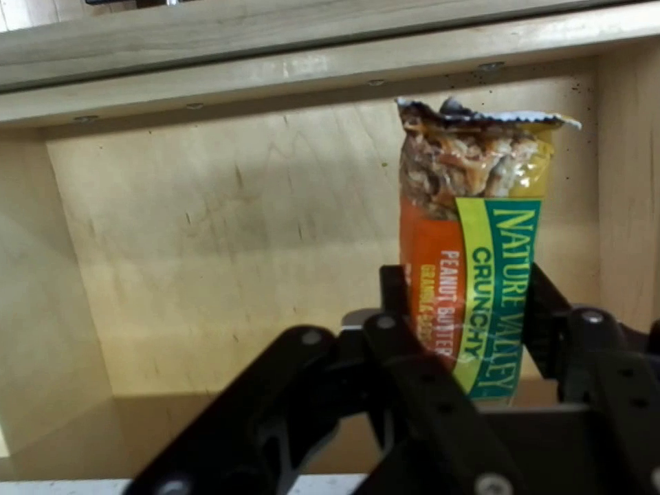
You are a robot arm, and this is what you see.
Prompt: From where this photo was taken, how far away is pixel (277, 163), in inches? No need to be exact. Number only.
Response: 12

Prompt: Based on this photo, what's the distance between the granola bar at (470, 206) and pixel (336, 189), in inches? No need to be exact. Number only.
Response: 7

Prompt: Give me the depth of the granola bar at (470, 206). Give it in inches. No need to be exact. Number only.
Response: 5

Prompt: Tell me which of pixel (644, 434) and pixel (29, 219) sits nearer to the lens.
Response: pixel (644, 434)

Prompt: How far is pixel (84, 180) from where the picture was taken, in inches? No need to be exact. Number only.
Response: 14

